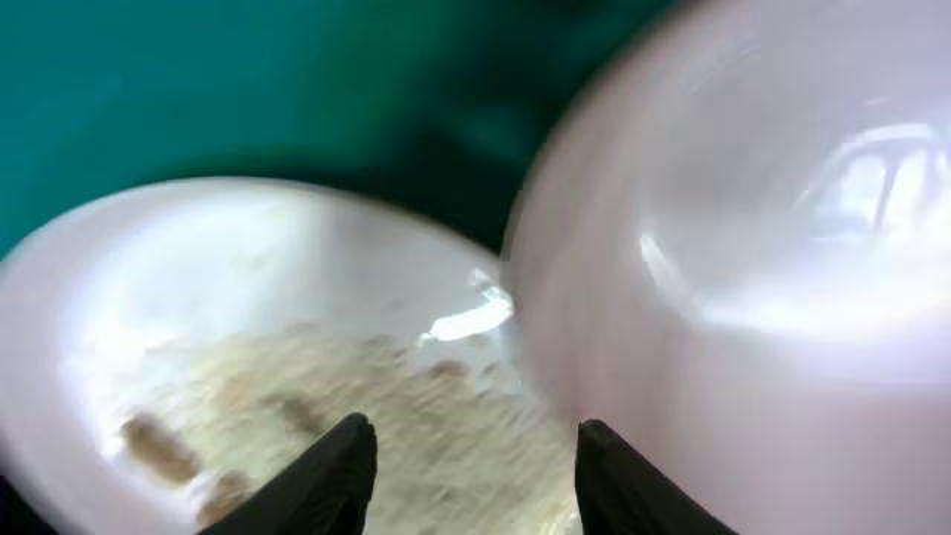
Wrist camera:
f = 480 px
Operator: In an unaltered print of this photo, which half, right or left, should you tell a friend to check for the part of the white bowl at (728, 253)?
A. left
B. right
Robot: B. right
Operator: Suppose I mirror this picture across its horizontal axis. Would the white plate at (189, 260) then appear on the right or left?
A. right
B. left
Robot: B. left
Operator: Scanning sideways across the image, starting from which edge, left or right, would the white bowl at (728, 253) turn up sooner?
A. right
B. left
Robot: A. right
